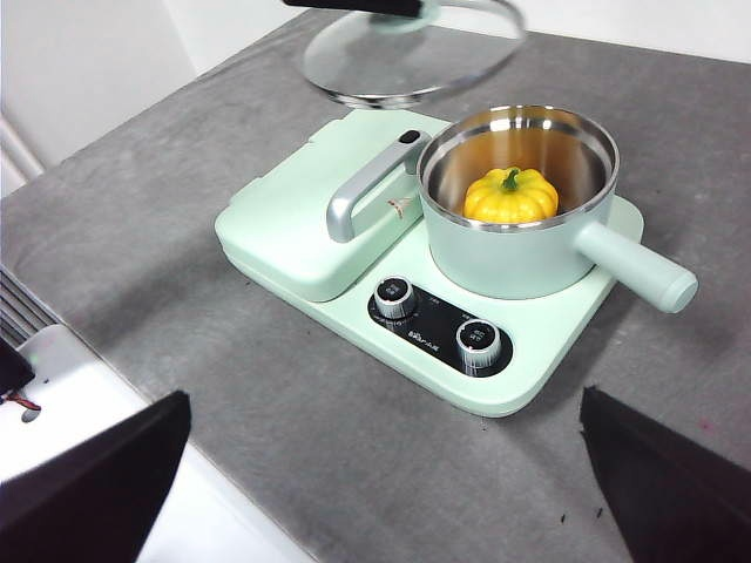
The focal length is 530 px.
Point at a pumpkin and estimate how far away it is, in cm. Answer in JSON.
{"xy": [511, 196], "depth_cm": 45.0}
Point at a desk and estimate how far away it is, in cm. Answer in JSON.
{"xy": [176, 210], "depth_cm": 70.4}
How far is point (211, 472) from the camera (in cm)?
44.7
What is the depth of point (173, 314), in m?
0.578
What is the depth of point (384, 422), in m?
0.448
